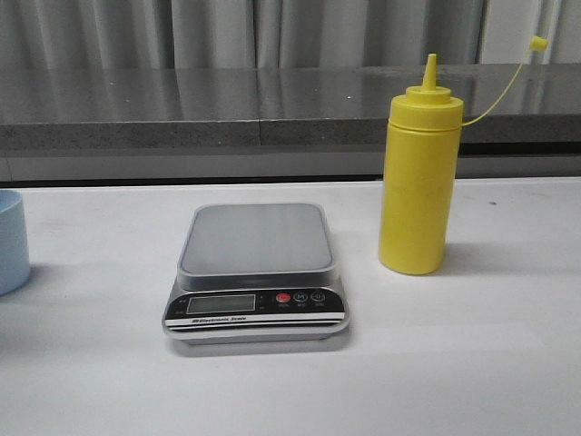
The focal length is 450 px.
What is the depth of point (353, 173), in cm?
67.6
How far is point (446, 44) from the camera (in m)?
1.27
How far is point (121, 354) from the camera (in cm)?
33.8
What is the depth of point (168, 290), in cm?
41.5
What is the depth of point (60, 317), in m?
0.38
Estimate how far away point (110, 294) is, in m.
0.41
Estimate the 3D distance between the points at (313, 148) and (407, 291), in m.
0.32
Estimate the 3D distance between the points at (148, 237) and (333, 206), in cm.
23.4
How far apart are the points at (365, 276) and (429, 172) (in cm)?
11.5
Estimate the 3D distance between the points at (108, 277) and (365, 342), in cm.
25.6
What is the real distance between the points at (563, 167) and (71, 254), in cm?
68.5
